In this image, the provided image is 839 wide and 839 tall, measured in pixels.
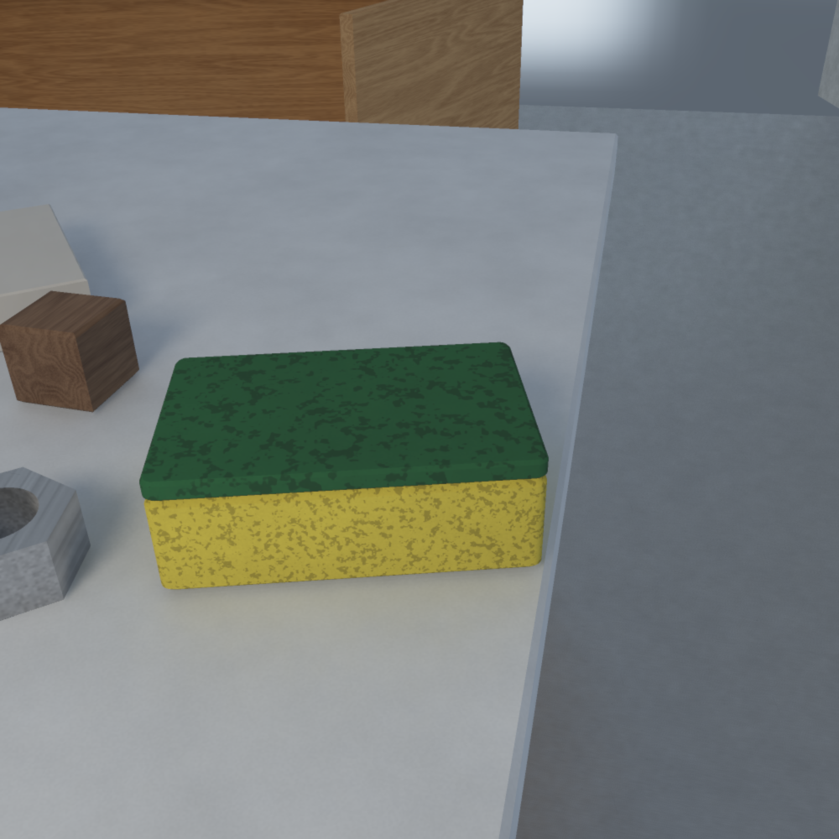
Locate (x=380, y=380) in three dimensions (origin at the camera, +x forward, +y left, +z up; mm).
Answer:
(271, 12, 12)

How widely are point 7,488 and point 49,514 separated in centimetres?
2.0

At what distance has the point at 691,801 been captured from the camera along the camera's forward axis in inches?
47.48

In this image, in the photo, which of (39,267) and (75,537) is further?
(39,267)

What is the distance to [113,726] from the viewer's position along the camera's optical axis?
0.691 ft

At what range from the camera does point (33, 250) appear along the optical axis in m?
0.398

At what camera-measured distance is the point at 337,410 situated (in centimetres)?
25.6

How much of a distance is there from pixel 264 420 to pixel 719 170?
3.597 metres

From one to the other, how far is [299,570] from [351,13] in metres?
0.724

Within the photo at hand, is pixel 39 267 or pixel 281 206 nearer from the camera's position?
pixel 39 267

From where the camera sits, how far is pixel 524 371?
0.350m

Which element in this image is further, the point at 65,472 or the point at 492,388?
the point at 65,472

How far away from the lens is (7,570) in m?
0.234

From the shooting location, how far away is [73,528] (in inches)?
9.95

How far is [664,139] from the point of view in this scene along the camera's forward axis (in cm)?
388.8

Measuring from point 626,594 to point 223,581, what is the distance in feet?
4.519

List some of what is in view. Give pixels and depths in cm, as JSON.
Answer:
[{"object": "cube", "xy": [69, 350], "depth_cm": 31.5}]

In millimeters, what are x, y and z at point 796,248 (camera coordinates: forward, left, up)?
(2828, -1165, 527)
